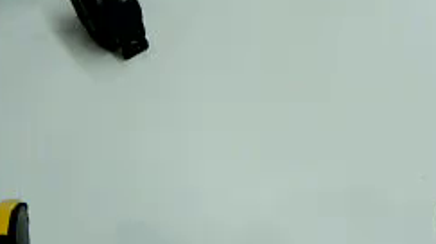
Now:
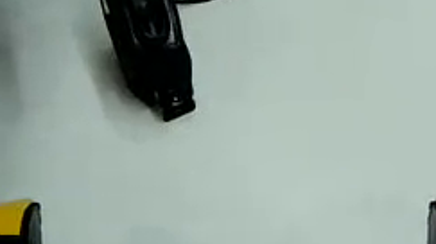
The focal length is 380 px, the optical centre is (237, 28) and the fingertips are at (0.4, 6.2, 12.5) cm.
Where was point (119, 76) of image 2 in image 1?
[83, 34]
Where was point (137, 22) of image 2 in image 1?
out of view
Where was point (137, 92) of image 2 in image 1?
[100, 41]
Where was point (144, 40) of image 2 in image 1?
out of view
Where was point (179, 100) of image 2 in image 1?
[136, 41]
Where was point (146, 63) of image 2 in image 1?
[105, 16]
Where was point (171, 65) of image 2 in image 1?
[125, 17]
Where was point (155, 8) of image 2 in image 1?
out of view
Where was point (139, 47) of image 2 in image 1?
[99, 1]
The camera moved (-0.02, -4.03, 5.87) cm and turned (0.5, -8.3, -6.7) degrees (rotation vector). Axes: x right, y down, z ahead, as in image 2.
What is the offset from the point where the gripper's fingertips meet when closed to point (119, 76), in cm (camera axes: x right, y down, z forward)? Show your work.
In image 1: (83, 34)
Lens distortion: large, but it has little effect on this depth
With the camera's turn undone = (83, 34) rotated by (-0.5, 8.3, 6.7) degrees = (144, 23)
Shift in y = 23 - 76 = -53 px
Pixels from centre = 23 - 28 = -5 px
Depth = (focal length · move down - pixels from centre · move ahead) / shift = (380 · (-4.03) - (-5) · 5.87) / (-53) = (-1531.4 - (-29.35)) / (-53) = -1502.05 / (-53) = 28.3 cm
Right of the camera ≈ -9.2 cm
Down from the camera ≈ 3.7 cm
From the fingertips = (right, down, depth) - fingertips = (-9.2, 3.7, 28.3) - (0.4, 6.2, 12.5) = (-9.6, -2.5, 15.8) cm
Would closing now pinch that exact spot? no
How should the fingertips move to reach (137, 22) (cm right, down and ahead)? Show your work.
In image 1: out of view, so can't triangulate
Depth by eye ≈ 22.8 cm
Right of the camera ≈ -6.2 cm
Down from the camera ≈ -0.4 cm
From the fingertips = (right, down, depth) - fingertips = (-6.2, -0.4, 22.8) - (0.4, 6.2, 12.5) = (-6.6, -6.6, 10.3) cm
Would closing now pinch that exact spot? no
